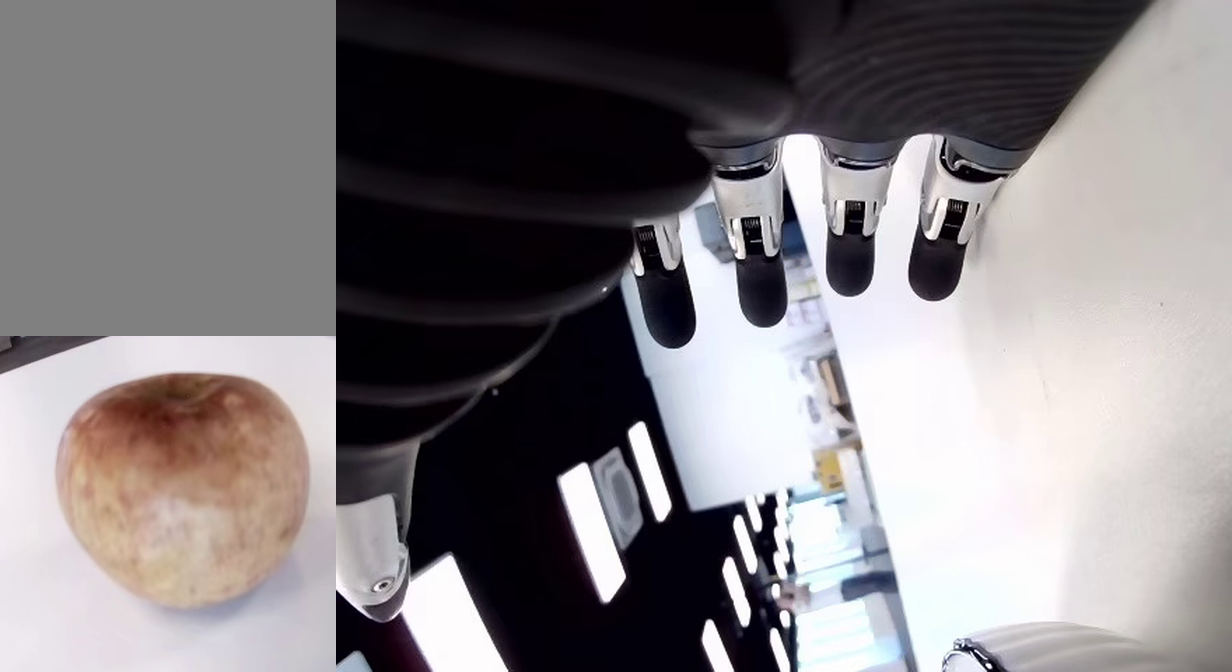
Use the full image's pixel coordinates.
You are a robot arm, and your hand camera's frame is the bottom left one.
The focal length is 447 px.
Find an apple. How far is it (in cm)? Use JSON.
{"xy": [182, 486], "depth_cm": 9.8}
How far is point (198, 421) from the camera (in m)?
0.104
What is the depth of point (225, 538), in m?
0.100
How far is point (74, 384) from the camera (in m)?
0.419
